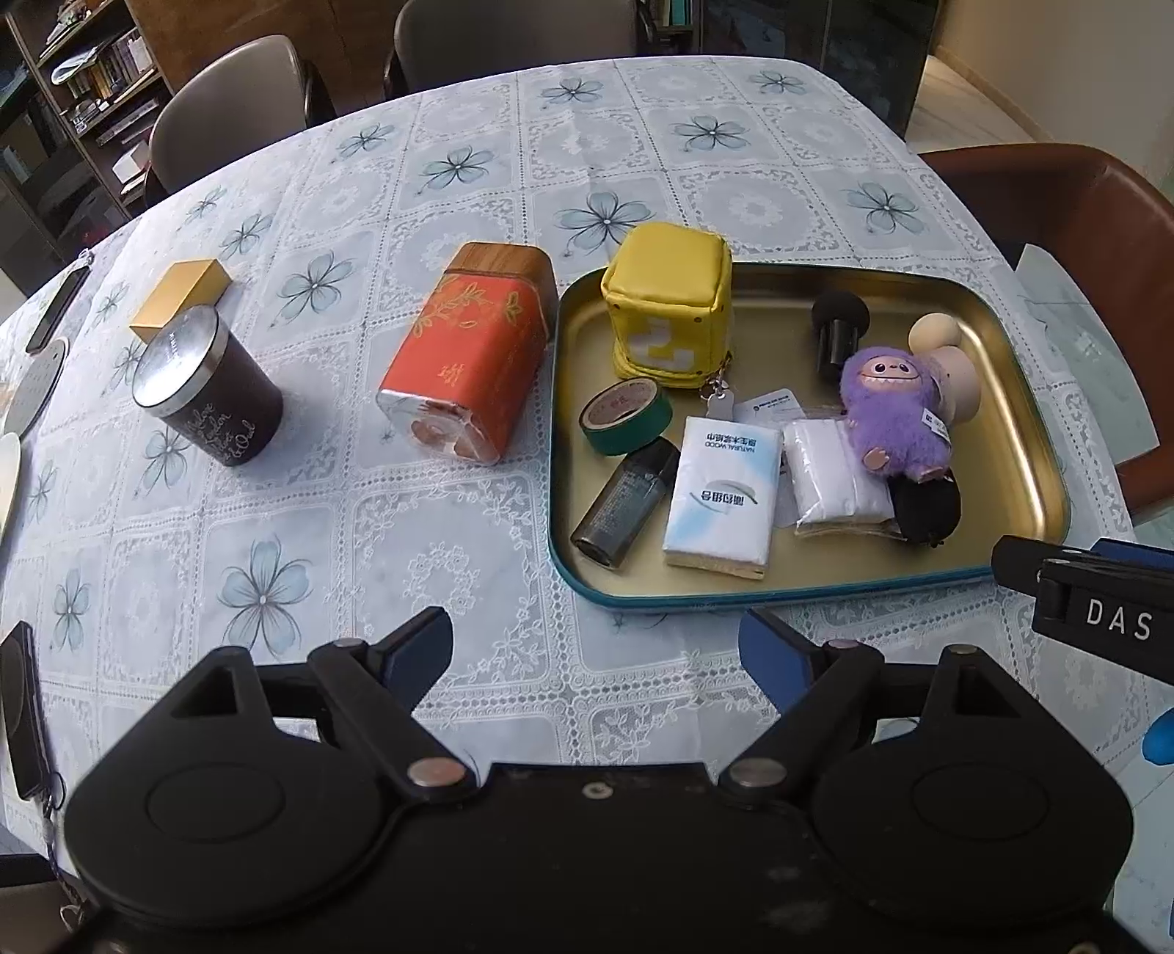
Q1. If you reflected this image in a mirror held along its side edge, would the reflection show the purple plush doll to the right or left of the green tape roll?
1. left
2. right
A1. 1.

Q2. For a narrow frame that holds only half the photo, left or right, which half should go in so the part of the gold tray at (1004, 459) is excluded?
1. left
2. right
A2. 1.

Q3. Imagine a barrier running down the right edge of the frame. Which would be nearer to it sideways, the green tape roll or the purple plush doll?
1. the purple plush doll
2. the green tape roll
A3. 1.

